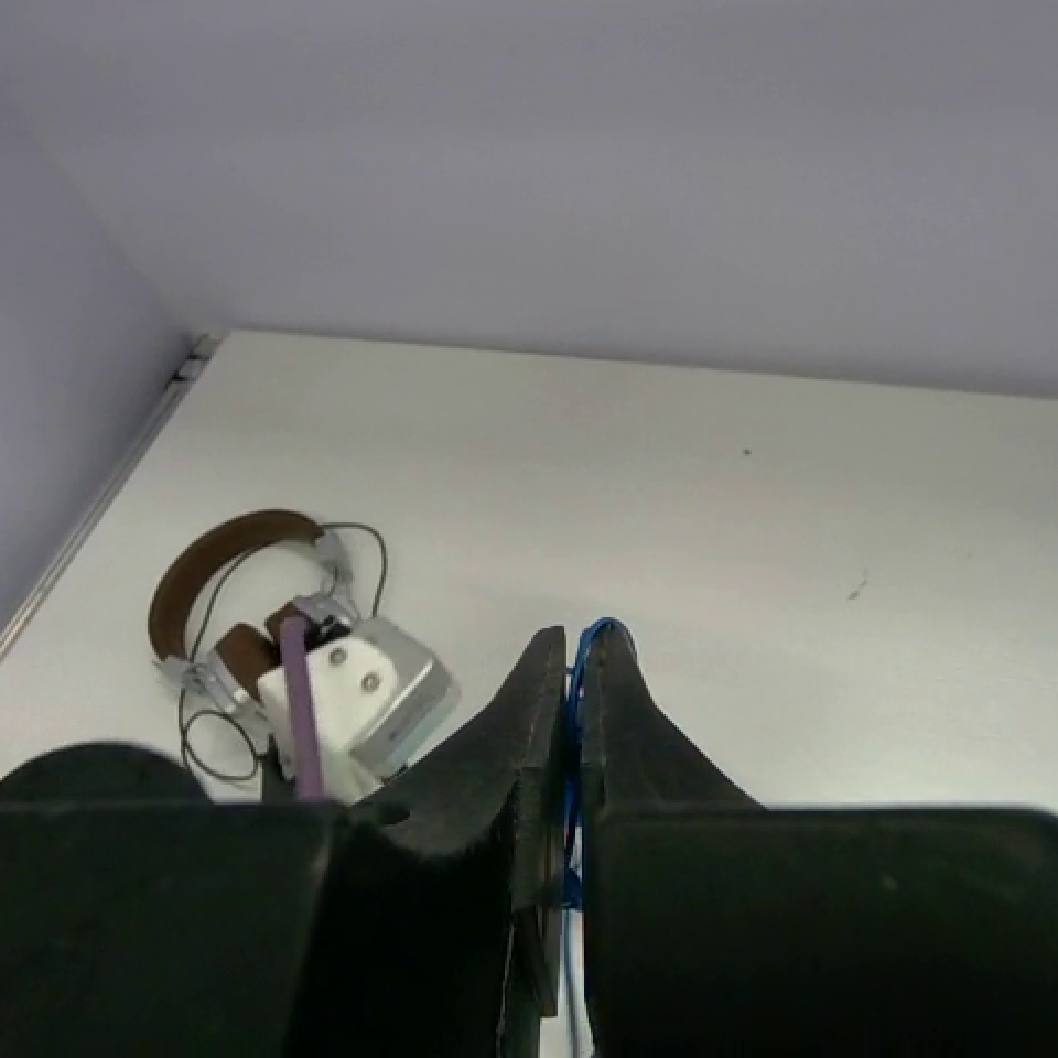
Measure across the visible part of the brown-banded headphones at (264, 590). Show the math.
Actual span: about 15.1 cm
Edge pixels: (164, 672), (333, 534)
Span in the image = sqrt((333 - 164)^2 + (672 - 534)^2) = 218 px
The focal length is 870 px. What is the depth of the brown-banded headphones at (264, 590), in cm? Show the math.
Distance = focal length * actual span / span in the image = 870 * 15.1 / 218 = 60.3 cm
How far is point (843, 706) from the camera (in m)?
0.55
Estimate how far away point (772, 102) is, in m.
0.53
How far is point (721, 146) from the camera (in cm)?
56.2
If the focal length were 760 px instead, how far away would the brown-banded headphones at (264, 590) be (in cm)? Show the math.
Distance = focal length * actual span / span in the image = 760 * 15.1 / 218 = 52.6 cm
